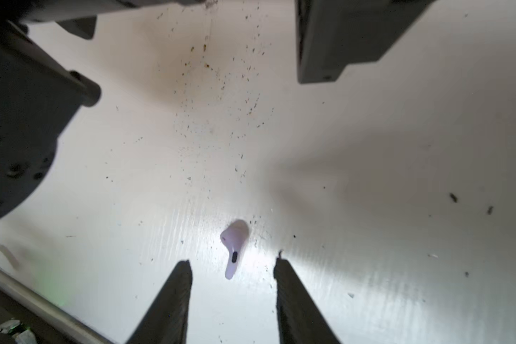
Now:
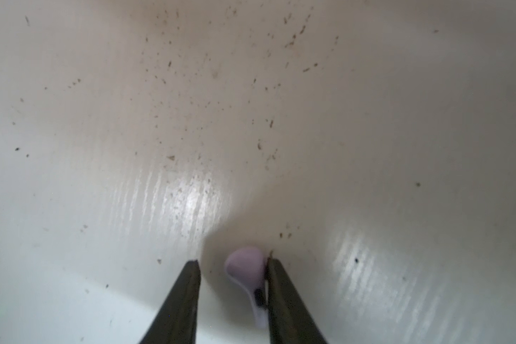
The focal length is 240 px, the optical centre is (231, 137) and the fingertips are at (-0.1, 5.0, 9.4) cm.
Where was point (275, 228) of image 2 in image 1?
[247, 218]
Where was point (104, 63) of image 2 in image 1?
[155, 128]
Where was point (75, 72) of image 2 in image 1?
[138, 133]
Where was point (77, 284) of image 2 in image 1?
[135, 259]
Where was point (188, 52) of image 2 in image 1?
[197, 120]
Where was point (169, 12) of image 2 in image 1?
[188, 100]
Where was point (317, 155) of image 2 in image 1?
[267, 173]
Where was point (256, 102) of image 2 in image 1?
[233, 144]
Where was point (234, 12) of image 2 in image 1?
[220, 99]
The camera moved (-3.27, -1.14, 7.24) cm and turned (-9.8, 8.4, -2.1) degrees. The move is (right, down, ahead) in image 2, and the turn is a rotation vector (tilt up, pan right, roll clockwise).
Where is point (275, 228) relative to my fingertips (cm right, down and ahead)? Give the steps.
Same point in image 1: (247, 218)
Lens distortion: small
Corrected for the turn = (247, 218) rotated by (9.8, -8.4, 2.1) degrees = (210, 174)
Disparity in x = 210 - 275 = -65 px
Pixels from centre = 210 - 231 = -21 px
Depth = (focal length * move right - pixels from centre * move ahead) / disparity = (240 * (-3.27) - (-21) * 7.24) / (-65) = (-784.8 - (-152.04)) / (-65) = -632.76 / (-65) = 9.7 cm
Right of the camera ≈ 1.8 cm
Down from the camera ≈ 3.4 cm
From the fingertips = (right, down, depth) - fingertips = (1.8, 3.4, 9.7) - (-0.1, 5.0, 9.4) = (1.9, -1.6, 0.3) cm
If I closed now, would that point be between the fingertips? maybe
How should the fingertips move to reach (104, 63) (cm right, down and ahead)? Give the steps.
Same point in image 1: (155, 128)
Lens distortion: small, but non-square pixels can throw off triangulation
Estimated depth ≈ 10.2 cm
Right of the camera = (x - centre x) * depth / focal length = (104 - 231) * 10.2 / 240 = -5.4 cm
Down from the camera = (y - centre y) * depth / focal length = (63 - 137) * 10.2 / 240 = -3.1 cm
From the fingertips = (right, down, depth) - fingertips = (-5.4, -3.1, 10.2) - (-0.1, 5.0, 9.4) = (-5.3, -8.1, 0.8) cm
If I closed now, would that point be between the fingertips? no
